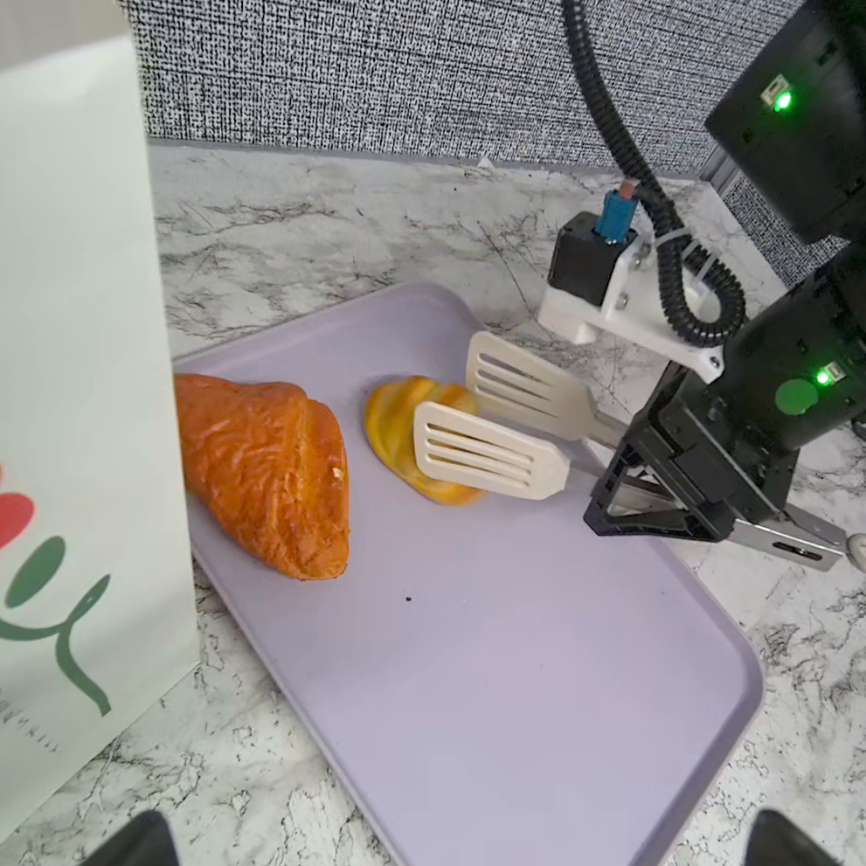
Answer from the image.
Question: Give a pixel on a lilac tray, and its distance along the optical axis in millimetres. It may not be in the frame, in which case answer unknown.
Answer: (497, 699), 336 millimetres

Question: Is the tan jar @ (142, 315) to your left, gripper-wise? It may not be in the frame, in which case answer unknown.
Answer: unknown

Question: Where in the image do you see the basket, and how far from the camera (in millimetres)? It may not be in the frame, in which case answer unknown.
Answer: unknown

